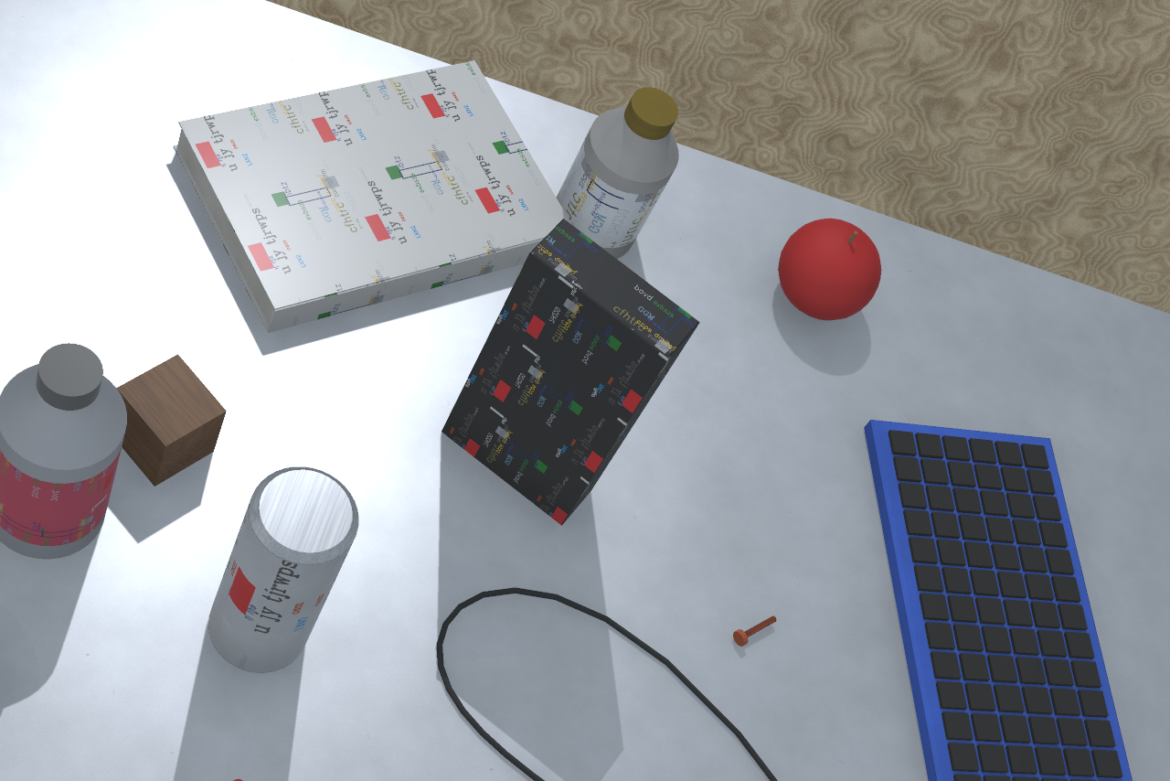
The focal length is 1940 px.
The segment joining the bolt at (744,636) and the block at (169,420) has a length of 0.347 m.
The segment joining the box at (566,370) and the bottle at (622,170) has a length of 0.187 m.
The segment joining the point at (239,617) and the point at (439,204) has a length of 0.329 m.
The segment joining the point at (883,604) and the point at (452,641) has a length of 0.273 m.
The segment joining the point at (961,531) and the point at (242,496) has a length of 0.442 m.
In this image, the depth of the block at (169,420) is roughly 1.033 m.
By my estimate, the bottle at (622,170) is 1.172 m from the camera.
Seen from the camera, the box at (566,370) lies at a depth of 1.035 m.
